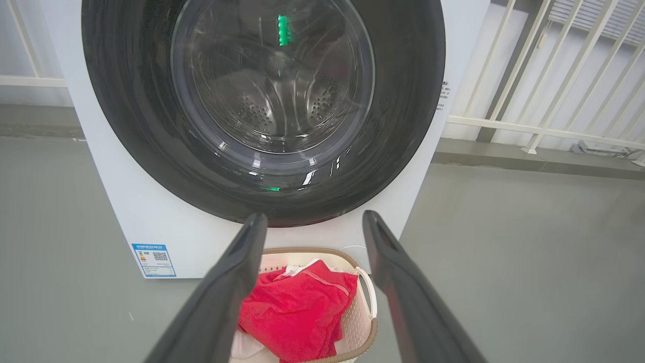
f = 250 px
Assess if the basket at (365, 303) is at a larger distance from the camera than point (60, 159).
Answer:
no
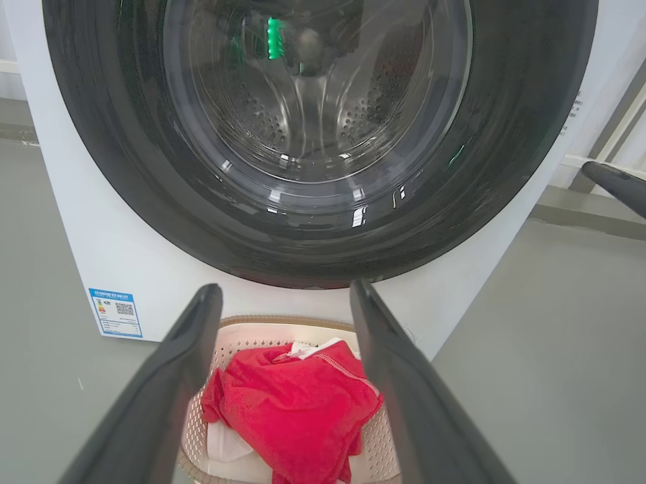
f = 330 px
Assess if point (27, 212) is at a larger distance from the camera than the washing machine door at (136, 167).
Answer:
yes
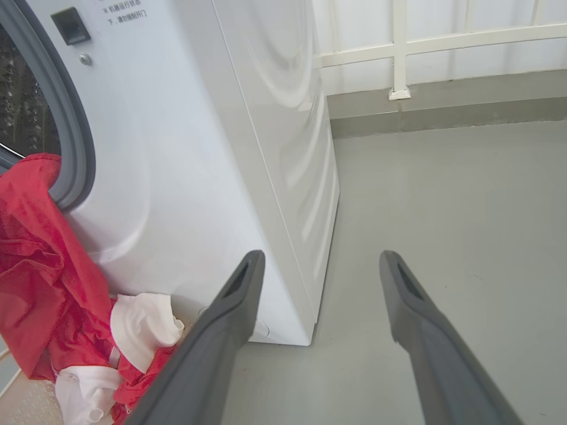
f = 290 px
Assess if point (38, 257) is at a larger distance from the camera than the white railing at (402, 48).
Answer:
no
